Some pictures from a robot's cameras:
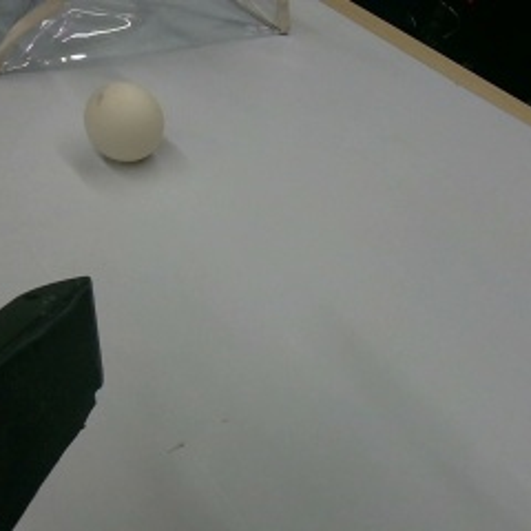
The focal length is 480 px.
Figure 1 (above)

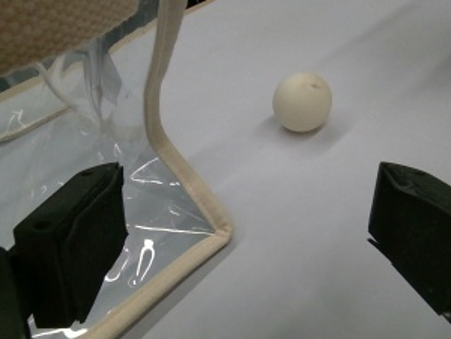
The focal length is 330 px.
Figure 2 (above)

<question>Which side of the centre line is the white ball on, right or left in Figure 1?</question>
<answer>left</answer>
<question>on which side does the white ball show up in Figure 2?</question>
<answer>right</answer>
